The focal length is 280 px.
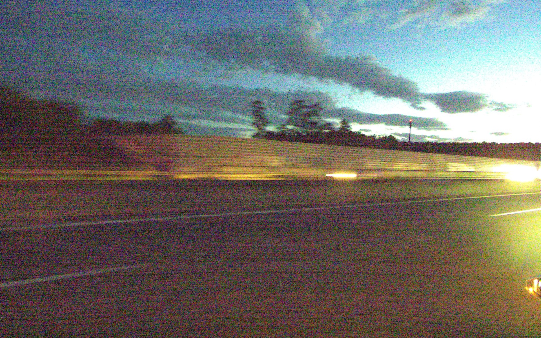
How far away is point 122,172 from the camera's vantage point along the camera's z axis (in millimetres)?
24018

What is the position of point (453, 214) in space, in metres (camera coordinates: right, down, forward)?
(6.33, 1.45, 9.71)

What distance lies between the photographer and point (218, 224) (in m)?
7.01

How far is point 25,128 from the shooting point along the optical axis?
81.7 feet

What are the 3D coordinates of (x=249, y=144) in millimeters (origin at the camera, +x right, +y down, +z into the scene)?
(-2624, -2850, 31434)

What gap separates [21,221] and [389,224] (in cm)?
939

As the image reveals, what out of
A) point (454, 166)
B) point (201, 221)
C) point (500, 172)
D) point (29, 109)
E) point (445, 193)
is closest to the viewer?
point (201, 221)

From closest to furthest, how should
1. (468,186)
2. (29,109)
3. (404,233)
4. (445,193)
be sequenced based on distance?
(404,233) < (445,193) < (468,186) < (29,109)

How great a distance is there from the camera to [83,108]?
34.9m

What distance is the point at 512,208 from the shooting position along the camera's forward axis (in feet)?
38.7

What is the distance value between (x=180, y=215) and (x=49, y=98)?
1483 inches

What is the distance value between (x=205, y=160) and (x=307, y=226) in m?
23.5

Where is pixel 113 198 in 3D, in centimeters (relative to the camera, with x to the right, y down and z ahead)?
(-468, 79, 815)

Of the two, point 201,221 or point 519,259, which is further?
point 201,221

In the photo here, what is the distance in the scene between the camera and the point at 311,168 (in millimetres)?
36000

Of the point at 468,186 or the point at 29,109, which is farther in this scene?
the point at 29,109

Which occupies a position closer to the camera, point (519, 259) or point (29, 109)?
point (519, 259)

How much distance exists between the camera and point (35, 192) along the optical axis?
7292mm

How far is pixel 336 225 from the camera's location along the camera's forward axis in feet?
23.9

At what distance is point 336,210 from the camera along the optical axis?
9.99 m

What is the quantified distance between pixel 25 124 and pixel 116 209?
81.8ft

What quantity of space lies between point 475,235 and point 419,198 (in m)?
8.62

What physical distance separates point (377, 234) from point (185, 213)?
555 cm
